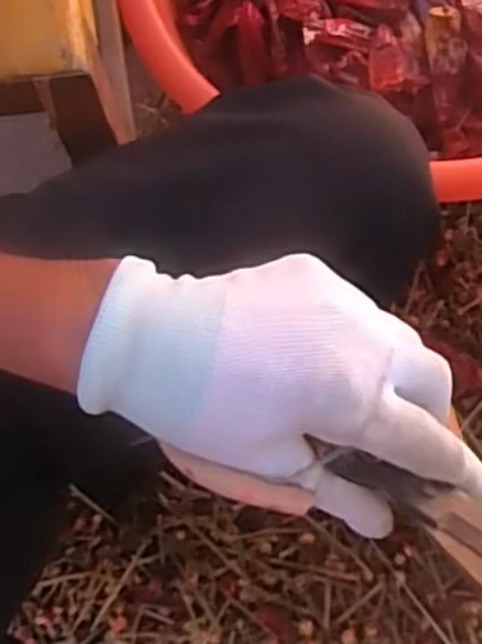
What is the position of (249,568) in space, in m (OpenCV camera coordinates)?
(0.009, 0.198, 0.710)

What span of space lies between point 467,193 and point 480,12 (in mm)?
157

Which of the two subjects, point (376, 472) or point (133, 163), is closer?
point (376, 472)

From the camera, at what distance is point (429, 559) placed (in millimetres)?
697

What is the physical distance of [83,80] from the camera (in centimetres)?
43.5

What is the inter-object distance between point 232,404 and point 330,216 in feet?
0.42

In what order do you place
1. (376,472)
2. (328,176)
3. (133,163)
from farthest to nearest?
(133,163), (328,176), (376,472)

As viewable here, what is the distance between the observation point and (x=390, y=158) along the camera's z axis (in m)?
0.38

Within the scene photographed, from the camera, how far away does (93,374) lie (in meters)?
0.30

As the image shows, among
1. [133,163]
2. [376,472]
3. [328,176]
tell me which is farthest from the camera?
[133,163]

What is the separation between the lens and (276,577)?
709mm

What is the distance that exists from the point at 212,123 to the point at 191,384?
0.17 meters

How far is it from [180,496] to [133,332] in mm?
465

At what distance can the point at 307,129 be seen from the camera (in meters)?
0.38

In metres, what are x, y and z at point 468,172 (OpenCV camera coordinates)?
(0.181, -0.118, 0.606)

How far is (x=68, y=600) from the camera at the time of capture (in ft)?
2.38

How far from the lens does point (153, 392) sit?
29.4 cm

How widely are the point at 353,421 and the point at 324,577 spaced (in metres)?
0.46

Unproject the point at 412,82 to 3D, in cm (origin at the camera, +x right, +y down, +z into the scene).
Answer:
(14.8, -20.6, 64.7)

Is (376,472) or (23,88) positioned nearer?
(376,472)

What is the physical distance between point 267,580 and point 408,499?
44.3cm

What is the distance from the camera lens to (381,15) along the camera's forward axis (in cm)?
65.7
